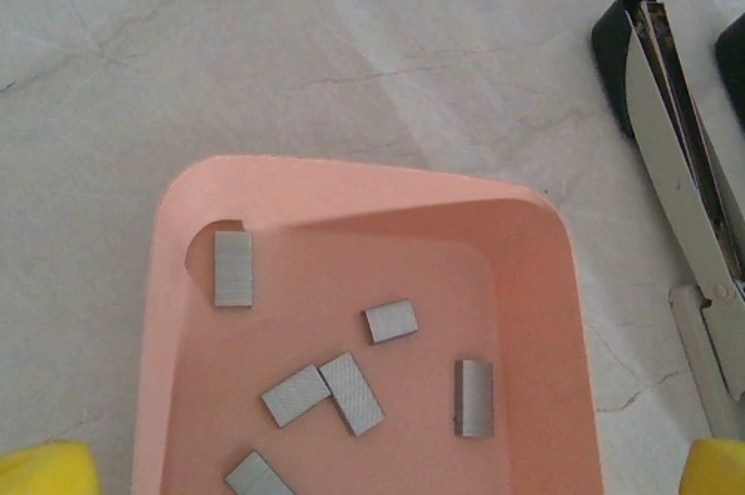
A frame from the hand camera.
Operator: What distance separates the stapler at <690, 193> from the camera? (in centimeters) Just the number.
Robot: 24.5
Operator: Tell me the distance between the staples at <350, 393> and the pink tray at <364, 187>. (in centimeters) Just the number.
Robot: 6.8
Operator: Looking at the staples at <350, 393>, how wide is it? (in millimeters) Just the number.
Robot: 12
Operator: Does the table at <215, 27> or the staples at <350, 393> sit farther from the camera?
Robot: table
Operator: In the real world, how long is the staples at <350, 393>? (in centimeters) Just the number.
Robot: 2.6
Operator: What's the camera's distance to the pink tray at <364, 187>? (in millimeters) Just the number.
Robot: 186
